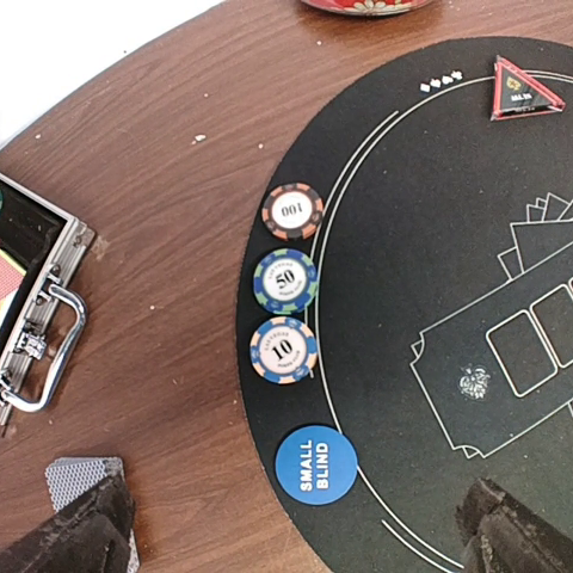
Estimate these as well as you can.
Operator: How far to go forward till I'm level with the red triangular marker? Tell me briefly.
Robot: About 0.232 m along the axis.
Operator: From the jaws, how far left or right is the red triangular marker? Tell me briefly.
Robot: For the red triangular marker: 0.178 m to the right.
